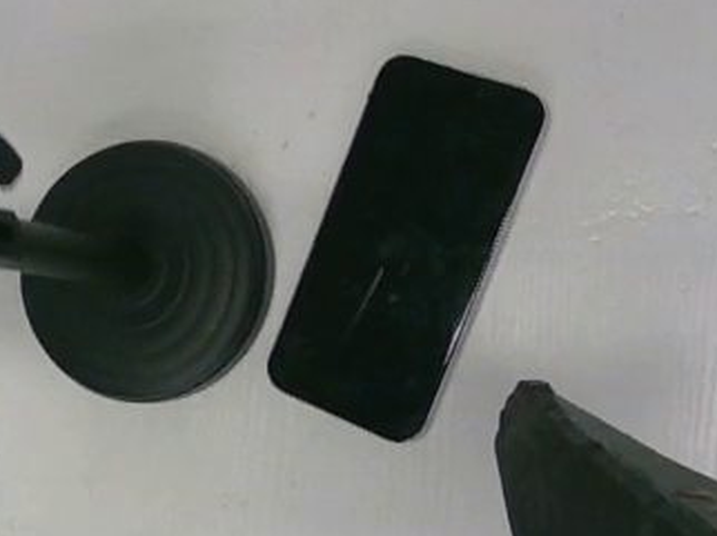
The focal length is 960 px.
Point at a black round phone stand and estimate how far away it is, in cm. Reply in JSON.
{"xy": [148, 332], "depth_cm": 41.2}
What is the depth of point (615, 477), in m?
0.103
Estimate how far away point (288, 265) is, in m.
0.403
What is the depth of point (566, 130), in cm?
36.4
